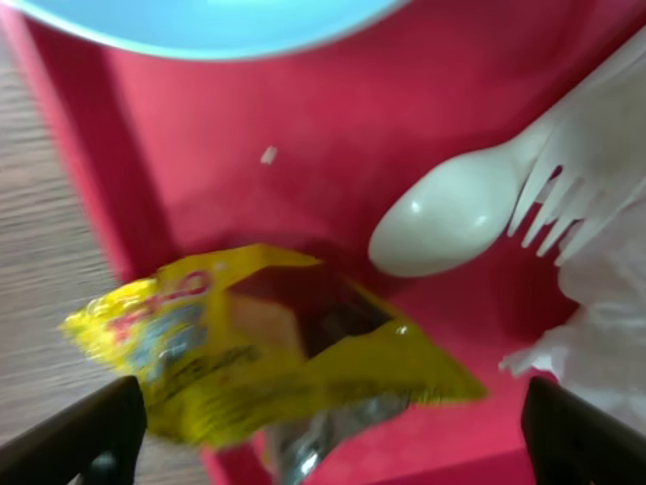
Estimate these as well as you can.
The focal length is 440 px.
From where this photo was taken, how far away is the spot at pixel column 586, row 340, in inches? 4.8 in
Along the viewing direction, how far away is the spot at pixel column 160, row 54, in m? 0.075 m
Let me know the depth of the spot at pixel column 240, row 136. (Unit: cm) 12.7 cm
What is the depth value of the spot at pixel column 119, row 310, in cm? 10.8 cm
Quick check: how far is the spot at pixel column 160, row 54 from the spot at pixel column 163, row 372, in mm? 63 mm
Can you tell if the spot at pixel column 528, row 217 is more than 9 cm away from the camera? yes
